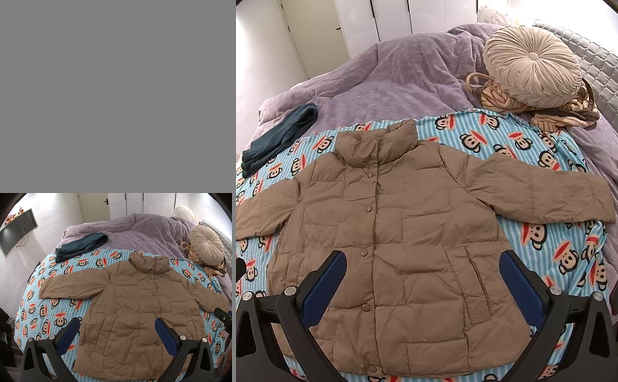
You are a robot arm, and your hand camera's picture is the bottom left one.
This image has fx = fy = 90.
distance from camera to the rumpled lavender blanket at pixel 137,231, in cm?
75.1 centimeters

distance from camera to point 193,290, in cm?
35.2 centimeters

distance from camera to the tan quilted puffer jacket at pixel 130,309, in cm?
33.1 centimeters

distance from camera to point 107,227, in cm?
73.9 centimeters

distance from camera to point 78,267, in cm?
49.0 centimeters

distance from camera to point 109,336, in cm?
28.3 centimeters

